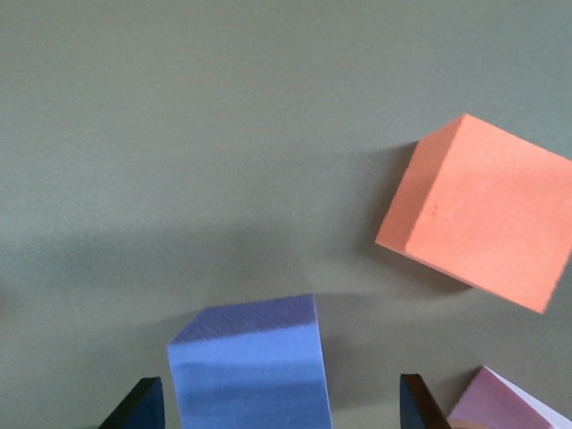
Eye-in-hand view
Q: If an object sitting exactly at the photo's centre swapped places with the orange foam cube located at 490,224, which way would the orange foam cube located at 490,224 move, right or left?
A: left
Q: Trimming one side off the image so that the orange foam cube located at 490,224 is cut out, which side goes, the right or left?
A: right
